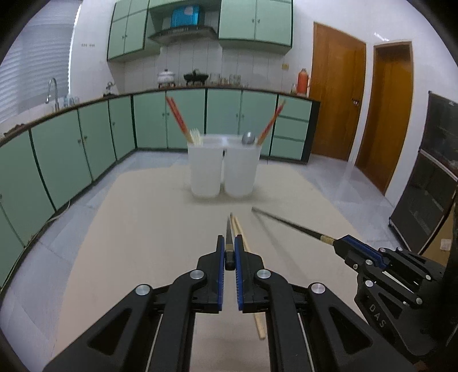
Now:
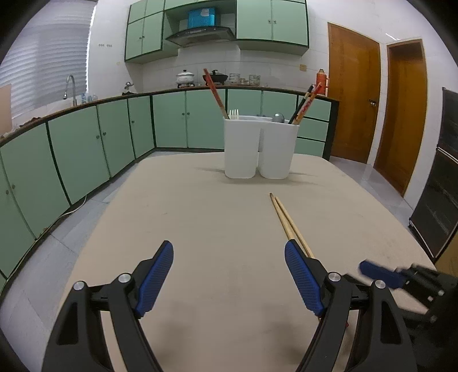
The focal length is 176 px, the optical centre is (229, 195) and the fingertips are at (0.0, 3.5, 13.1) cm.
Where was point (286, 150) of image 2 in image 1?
[248, 170]
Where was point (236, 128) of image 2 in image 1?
[199, 153]
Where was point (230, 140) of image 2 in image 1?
[194, 163]
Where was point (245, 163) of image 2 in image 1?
[209, 183]
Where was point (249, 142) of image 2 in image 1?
[212, 165]
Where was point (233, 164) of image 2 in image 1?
[198, 184]
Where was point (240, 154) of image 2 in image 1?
[204, 175]
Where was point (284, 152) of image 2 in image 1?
[246, 172]
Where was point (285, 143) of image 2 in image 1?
[247, 164]
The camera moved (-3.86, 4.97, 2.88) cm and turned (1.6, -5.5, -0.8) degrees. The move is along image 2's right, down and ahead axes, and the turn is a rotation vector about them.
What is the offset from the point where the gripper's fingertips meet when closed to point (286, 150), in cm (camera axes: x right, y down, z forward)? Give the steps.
Same point in image 1: (248, 170)
Lens distortion: too large to triangulate
Depth ≈ 33.5 cm
Right of the camera ≈ 11.6 cm
Down from the camera ≈ -9.1 cm
Offset = (right, down, depth) - fingertips = (11.6, -9.1, 33.5) - (0.0, 3.5, 13.1) = (11.6, -12.6, 20.4) cm
Between the fingers? no
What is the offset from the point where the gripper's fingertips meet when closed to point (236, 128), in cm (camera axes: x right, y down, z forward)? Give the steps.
Same point in image 1: (199, 153)
Lens distortion: too large to triangulate
Depth ≈ 30.5 cm
Right of the camera ≈ 1.4 cm
Down from the camera ≈ -12.2 cm
Offset = (right, down, depth) - fingertips = (1.4, -12.2, 30.5) - (0.0, 3.5, 13.1) = (1.4, -15.7, 17.4) cm
Between the fingers? no
